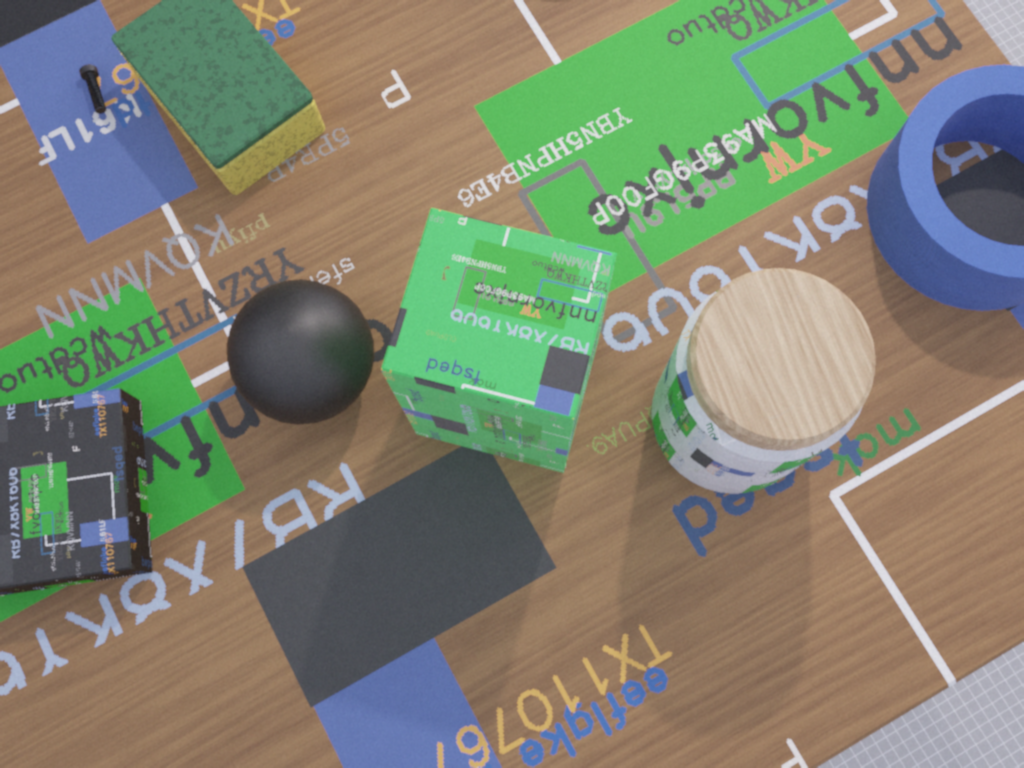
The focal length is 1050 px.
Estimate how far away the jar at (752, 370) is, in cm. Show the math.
Actual size ≈ 7.4 cm
Edge pixels: (705, 299), (811, 458)
Size in pixels = √((811 − 705)² + (458 − 299)²) = 191 px
Depth = focal length × actual size ÷ size in pixels = 1050 × 7.4 ÷ 191 = 40.7 cm
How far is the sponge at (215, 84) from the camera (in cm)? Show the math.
Actual size ≈ 6.0 cm
Edge pixels: (172, 120), (267, 43)
Size in pixels = √((267 − 172)² + (120 − 43)²) = 122 px
Depth = focal length × actual size ÷ size in pixels = 1050 × 6.0 ÷ 122 = 51.6 cm
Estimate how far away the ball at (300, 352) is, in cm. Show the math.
Actual size ≈ 6.4 cm
Edge pixels: (248, 300), (351, 403)
Size in pixels = √((351 − 248)² + (403 − 300)²) = 146 px
Depth = focal length × actual size ÷ size in pixels = 1050 × 6.4 ÷ 146 = 46.0 cm
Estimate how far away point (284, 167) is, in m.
0.54
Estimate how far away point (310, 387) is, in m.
0.46
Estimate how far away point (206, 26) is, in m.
0.52
